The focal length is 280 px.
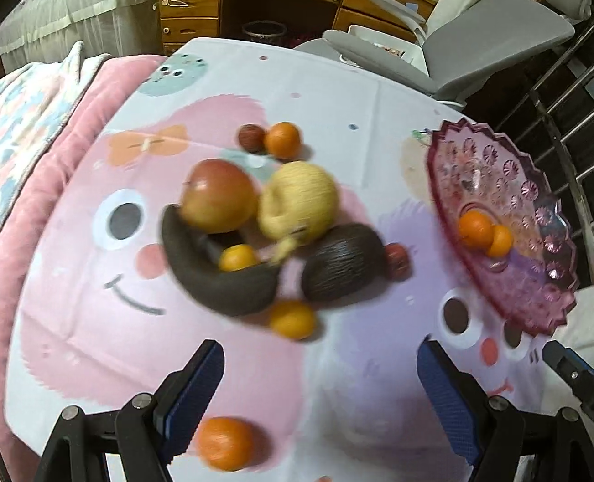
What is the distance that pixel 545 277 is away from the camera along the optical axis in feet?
0.855

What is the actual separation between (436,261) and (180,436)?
11.29 inches

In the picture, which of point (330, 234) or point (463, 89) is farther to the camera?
point (463, 89)

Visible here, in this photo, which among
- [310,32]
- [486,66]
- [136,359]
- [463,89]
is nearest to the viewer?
[136,359]

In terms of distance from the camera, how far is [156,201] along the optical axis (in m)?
0.261

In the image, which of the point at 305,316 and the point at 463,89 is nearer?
the point at 305,316

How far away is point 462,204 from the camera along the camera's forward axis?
1.038ft

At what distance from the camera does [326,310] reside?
24.2 centimetres

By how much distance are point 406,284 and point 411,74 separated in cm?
39.4

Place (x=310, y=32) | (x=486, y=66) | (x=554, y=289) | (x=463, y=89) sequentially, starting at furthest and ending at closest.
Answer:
(x=310, y=32) > (x=463, y=89) > (x=486, y=66) > (x=554, y=289)

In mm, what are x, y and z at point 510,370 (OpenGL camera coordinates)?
(256, -150, -239)

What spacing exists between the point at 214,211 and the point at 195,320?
0.093 metres

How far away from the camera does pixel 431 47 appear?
644mm

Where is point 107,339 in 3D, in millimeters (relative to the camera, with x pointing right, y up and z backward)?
(-175, -84, -203)

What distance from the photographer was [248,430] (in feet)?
0.578

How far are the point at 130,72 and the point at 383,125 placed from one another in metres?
0.629

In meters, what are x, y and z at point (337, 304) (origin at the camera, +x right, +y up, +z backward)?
(0.036, -0.056, -0.245)

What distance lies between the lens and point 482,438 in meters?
0.050

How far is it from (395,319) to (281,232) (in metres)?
0.135

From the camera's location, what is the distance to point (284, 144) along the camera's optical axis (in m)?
0.274

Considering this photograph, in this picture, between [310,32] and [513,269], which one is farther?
[310,32]

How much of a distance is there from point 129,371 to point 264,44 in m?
0.505

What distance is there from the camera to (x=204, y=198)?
206 millimetres
